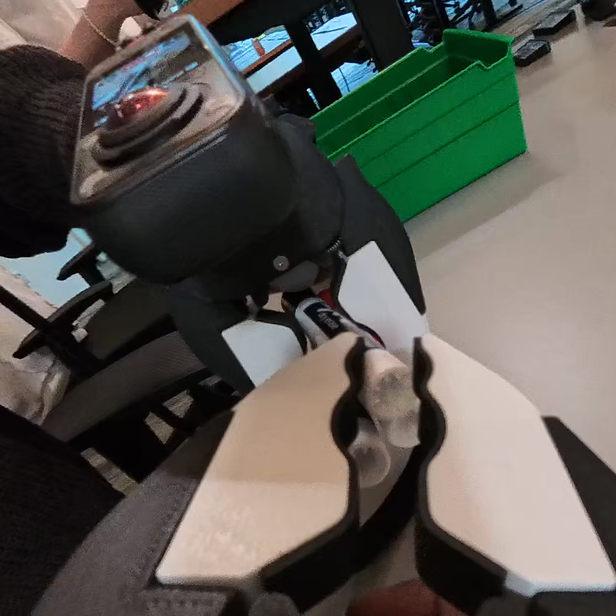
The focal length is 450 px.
Compare the depth of the spot at 521,64 and the green bin at 435,129; which is closer to the camera? green bin at 435,129
Compare the depth of the spot at 48,13 and the spot at 539,78; which is closer to the camera? spot at 539,78
Compare the depth of the spot at 70,32 and the spot at 266,366; which is closer to the camera? spot at 266,366
What is the distance between the camera and the spot at 189,611? Report lengths in cm. Leave out the unit. 5.9
How far off is the spot at 229,555 from whoever took this picture? Report lengths in cm. Leave out the unit. 6.6
